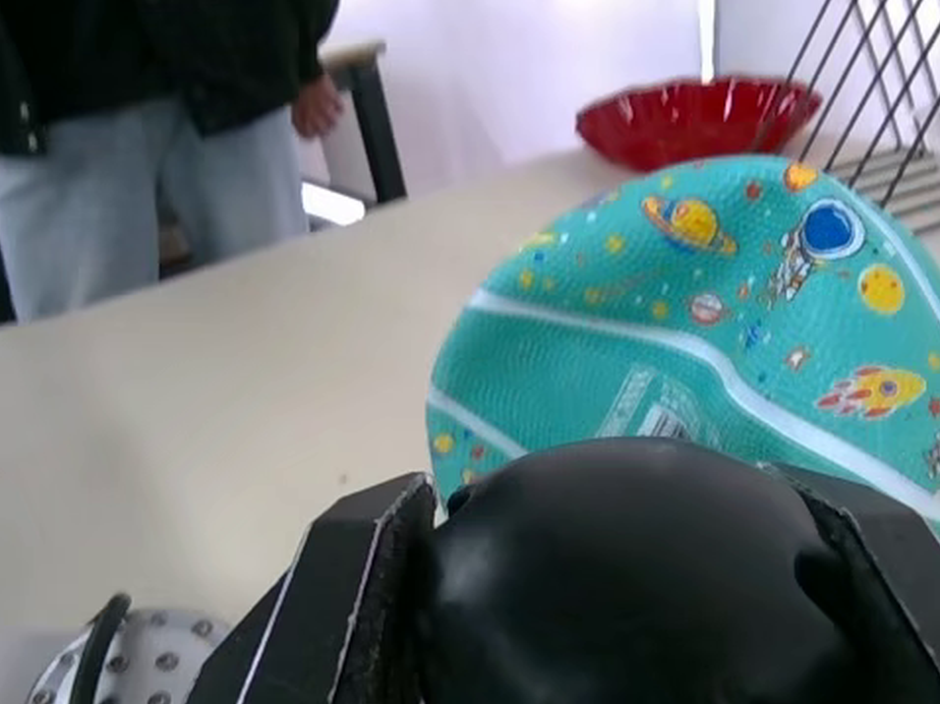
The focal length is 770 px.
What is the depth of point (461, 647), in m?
0.066
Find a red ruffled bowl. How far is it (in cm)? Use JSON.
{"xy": [687, 118], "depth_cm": 82.4}
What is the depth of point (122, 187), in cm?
92.9
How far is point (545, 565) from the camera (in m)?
0.067
